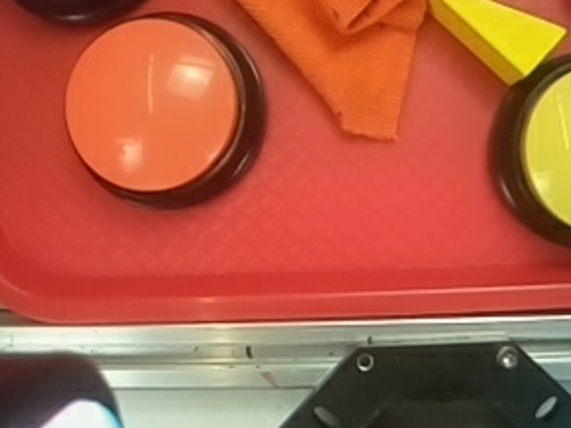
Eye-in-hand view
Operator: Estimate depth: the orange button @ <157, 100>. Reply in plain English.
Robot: Estimated at 27.5 centimeters.
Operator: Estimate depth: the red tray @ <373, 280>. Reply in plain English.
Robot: Estimated at 29.7 centimeters.
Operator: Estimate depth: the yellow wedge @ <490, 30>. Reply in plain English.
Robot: Estimated at 26.1 centimeters.
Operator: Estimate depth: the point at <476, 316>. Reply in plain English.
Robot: Estimated at 29.2 centimeters.
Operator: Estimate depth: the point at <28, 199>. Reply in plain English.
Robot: Estimated at 32.0 centimeters.
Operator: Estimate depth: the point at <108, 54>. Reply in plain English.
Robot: Estimated at 27.7 centimeters.
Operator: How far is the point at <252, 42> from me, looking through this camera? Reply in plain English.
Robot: Approximately 30.0 centimeters.
